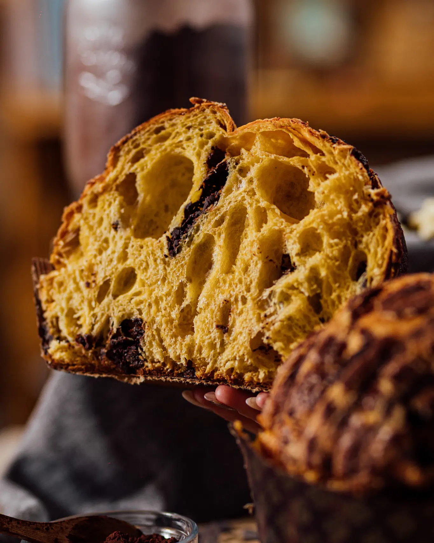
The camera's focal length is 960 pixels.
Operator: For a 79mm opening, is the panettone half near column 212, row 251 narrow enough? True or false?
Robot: False.
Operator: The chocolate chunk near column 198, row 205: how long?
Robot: 51mm.
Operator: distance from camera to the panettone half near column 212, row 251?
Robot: 449mm.
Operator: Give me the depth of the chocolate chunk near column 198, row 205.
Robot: 451mm.
